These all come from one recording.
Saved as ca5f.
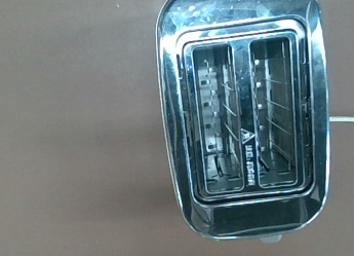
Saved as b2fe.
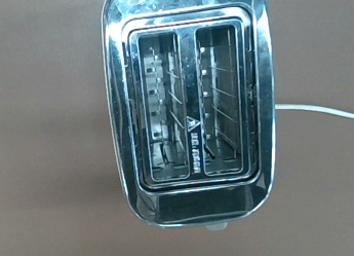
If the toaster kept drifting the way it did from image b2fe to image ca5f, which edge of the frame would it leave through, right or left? right
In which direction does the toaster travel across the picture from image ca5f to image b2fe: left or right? left
